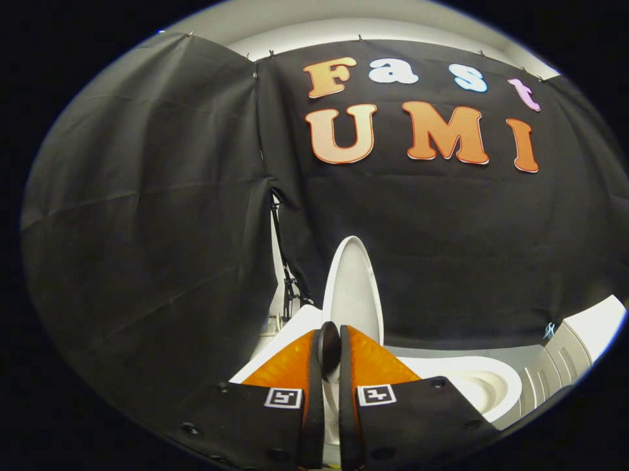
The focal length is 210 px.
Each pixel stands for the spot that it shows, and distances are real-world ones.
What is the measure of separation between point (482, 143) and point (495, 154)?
0.087m

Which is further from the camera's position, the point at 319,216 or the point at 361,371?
the point at 319,216

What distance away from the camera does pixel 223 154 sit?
2.722ft

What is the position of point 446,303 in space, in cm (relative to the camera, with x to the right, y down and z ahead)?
(71.2, 42.0, 95.3)

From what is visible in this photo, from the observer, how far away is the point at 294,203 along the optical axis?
1.163 metres

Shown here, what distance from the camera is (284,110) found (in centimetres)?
98.1

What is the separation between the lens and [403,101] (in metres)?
0.767

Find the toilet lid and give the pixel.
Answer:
(354, 288)

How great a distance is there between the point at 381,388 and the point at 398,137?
103.7cm

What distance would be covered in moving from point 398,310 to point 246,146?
4.247ft

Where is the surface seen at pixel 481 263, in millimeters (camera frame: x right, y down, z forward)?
(824, 155, 825)

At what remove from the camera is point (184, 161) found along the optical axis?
0.666 meters

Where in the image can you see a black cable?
(284, 261)

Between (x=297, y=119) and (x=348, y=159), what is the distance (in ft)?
1.317

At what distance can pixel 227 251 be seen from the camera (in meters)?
0.907

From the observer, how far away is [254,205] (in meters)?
1.039

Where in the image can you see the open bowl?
(481, 385)

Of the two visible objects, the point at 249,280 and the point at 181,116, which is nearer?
the point at 181,116

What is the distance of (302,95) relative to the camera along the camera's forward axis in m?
0.940

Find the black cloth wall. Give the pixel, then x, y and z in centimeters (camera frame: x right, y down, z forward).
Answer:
(154, 216), at (-55.3, -8.3, 59.0)

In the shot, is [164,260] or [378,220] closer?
[164,260]
